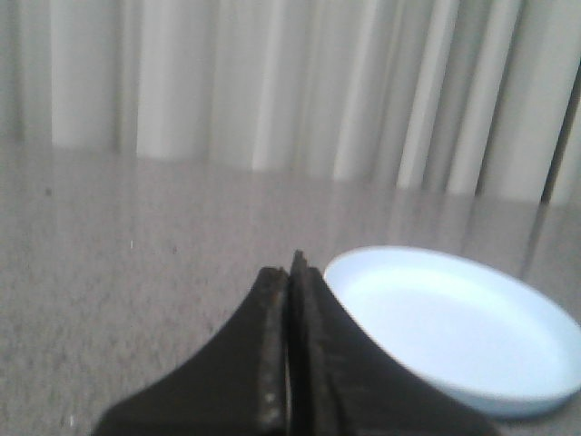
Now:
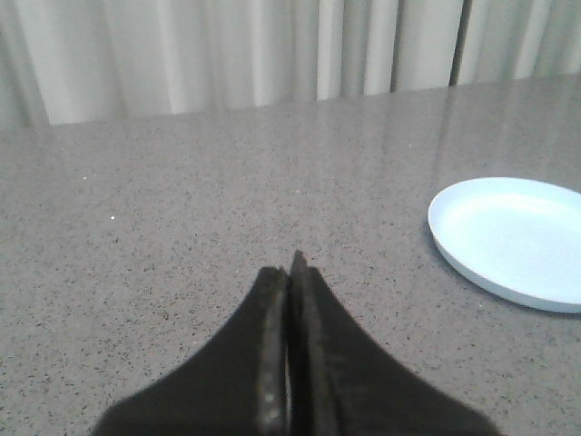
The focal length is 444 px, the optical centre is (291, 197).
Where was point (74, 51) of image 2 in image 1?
[180, 94]
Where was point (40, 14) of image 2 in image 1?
[161, 56]
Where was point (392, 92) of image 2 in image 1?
[477, 195]
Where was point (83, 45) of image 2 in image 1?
[189, 91]
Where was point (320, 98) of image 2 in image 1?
[399, 185]
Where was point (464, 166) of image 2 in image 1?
[565, 266]
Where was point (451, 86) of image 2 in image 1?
[543, 203]
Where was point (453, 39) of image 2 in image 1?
[549, 154]
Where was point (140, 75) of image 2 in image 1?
[231, 129]
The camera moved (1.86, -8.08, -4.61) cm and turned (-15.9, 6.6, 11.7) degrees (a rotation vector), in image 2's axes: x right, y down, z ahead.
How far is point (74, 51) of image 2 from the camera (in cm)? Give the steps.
In image 1: (180, 94)
Lens distortion: small
With the camera's turn undone = (180, 94) rotated by (15.9, -6.6, -11.7) degrees = (73, -20)
Disparity in y = -20 - 51 = -71 px
Pixels from centre = -20 - 197 = -217 px
Depth = (focal length · move down - pixels from centre · move ahead) / disparity = (444 · (-8.08) - (-217) · (-4.61)) / (-71) = (-3587.52 - 1000.37) / (-71) = -4587.89 / (-71) = 64.6 cm
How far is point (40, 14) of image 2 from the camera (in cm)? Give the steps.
In image 1: (161, 56)
Lens distortion: small
With the camera's turn undone = (161, 56) rotated by (15.9, -6.6, -11.7) degrees = (35, -65)
Disparity in y = -65 - 14 = -79 px
Pixels from centre = -65 - 197 = -262 px
Depth = (focal length · move down - pixels from centre · move ahead) / disparity = (444 · (-8.08) - (-262) · (-4.61)) / (-79) = (-3587.52 - 1207.82) / (-79) = -4795.34 / (-79) = 60.7 cm
